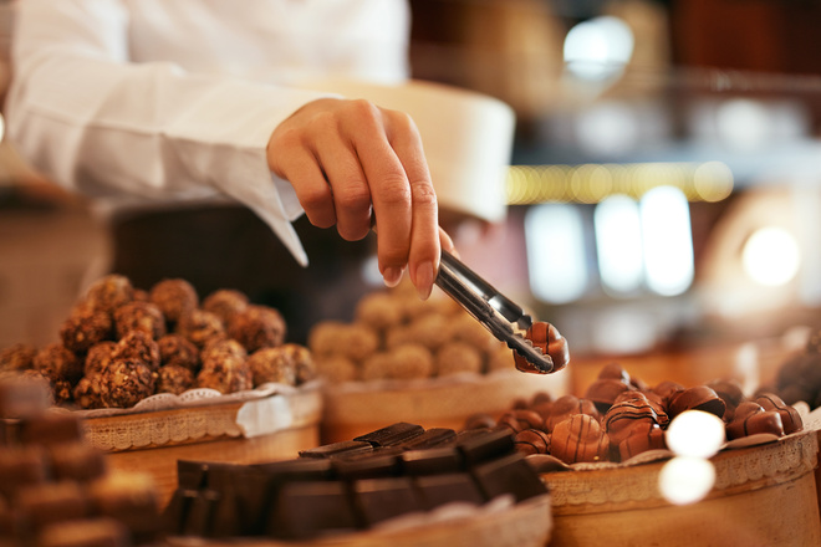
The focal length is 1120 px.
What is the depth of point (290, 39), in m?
0.848
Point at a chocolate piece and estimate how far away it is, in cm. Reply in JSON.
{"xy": [311, 510], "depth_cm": 42.0}
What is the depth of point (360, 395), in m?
0.722
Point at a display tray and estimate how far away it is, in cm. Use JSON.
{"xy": [428, 399], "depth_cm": 71.7}
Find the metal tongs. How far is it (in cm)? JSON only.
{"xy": [490, 310], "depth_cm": 49.4}
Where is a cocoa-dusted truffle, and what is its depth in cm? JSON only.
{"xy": [258, 327], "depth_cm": 62.1}
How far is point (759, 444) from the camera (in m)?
0.484
